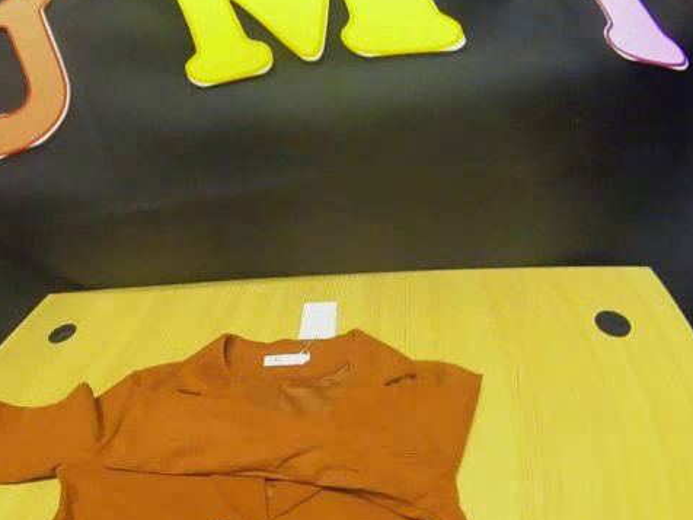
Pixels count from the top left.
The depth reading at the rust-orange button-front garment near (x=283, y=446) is 17 inches.
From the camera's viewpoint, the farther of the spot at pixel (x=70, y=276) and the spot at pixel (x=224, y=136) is the spot at pixel (x=70, y=276).
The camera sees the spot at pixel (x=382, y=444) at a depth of 16 inches.
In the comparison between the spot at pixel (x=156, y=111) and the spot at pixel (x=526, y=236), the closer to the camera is the spot at pixel (x=156, y=111).
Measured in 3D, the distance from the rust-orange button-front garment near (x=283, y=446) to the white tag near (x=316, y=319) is 10 inches.
